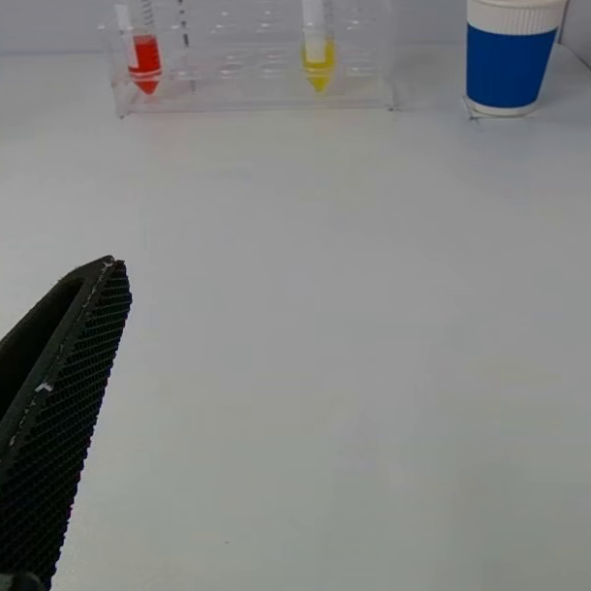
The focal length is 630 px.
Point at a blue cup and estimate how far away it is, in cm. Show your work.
Location: (513, 9)
Endpoints: (467, 46), (552, 46)
Apparent span = 552 - 467 = 85 px
True span ≈ 6.4 cm
Depth = focal length * true span / apparent span = 630 * 6.4 / 85 = 47.4 cm
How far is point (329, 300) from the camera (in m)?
0.335
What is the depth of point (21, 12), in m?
0.656
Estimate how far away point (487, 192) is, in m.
0.419
